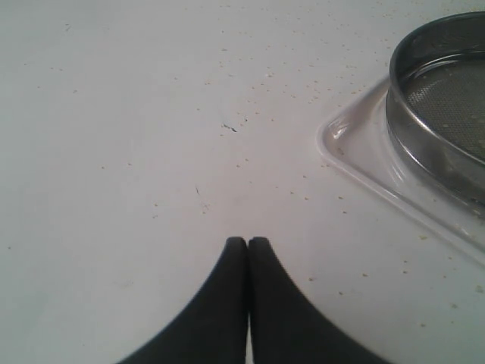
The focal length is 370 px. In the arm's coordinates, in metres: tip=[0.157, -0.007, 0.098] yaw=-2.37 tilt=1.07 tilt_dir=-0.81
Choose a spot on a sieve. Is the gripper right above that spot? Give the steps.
Sieve: pixel (435, 101)
Where the gripper would land: (240, 355)
Offset right in the image: about 0.166 m
Offset up in the image: about 0.195 m
Image right, in the arm's axes = (cos(yaw), sin(yaw)) = (cos(-2.37), sin(-2.37)) = (-0.717, -0.697)
Image up, in the arm's axes = (-sin(yaw), cos(yaw)) = (0.697, -0.717)
Move = offset right * image right + offset up * image up = 0.166 * (-0.717, -0.697) + 0.195 * (0.697, -0.717) = (0.017, -0.256) m
Target = tip + move = (0.157, -0.007) + (0.017, -0.256) = (0.174, -0.263) m
Distance to move = sqrt(0.017^2 + (-0.256)^2) = 0.257 m
Lined up (within 0.02 m)? 0.257 >= 0.02, so no
